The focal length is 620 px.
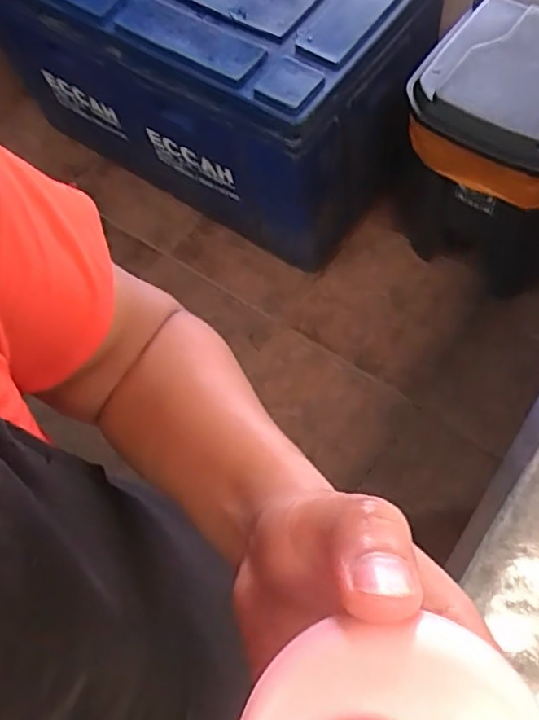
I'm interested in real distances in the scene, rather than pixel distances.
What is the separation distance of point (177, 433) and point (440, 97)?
0.961 m

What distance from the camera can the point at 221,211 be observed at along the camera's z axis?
5.044 feet

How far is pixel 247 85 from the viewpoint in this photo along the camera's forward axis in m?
1.162

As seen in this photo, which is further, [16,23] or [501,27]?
[16,23]

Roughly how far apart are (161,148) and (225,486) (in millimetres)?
1326

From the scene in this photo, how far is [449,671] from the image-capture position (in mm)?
144

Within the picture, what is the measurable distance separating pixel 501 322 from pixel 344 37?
2.379ft

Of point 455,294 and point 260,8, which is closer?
point 260,8

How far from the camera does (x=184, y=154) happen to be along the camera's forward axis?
1425mm

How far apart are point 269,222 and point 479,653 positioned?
4.506 ft

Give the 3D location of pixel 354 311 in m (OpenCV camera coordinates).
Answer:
(0.206, -0.118, 1.470)

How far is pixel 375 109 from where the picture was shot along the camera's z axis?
145.4cm

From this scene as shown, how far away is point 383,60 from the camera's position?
1.338 metres

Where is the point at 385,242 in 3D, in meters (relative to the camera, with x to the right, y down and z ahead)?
(0.307, -0.311, 1.596)

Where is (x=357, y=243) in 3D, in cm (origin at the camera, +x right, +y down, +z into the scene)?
(23.2, -30.8, 160.0)

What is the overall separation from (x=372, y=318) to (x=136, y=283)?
108.5 cm

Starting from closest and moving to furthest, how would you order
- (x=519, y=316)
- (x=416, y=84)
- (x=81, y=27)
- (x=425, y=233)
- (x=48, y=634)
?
(x=48, y=634)
(x=416, y=84)
(x=81, y=27)
(x=519, y=316)
(x=425, y=233)

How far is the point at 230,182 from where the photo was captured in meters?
1.399

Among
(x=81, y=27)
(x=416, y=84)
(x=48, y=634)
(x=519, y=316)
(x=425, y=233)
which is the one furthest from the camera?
(x=425, y=233)

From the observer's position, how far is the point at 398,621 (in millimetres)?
146

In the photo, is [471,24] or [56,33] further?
[56,33]

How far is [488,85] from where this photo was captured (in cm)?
112.6

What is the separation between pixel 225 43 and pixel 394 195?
63.5 centimetres
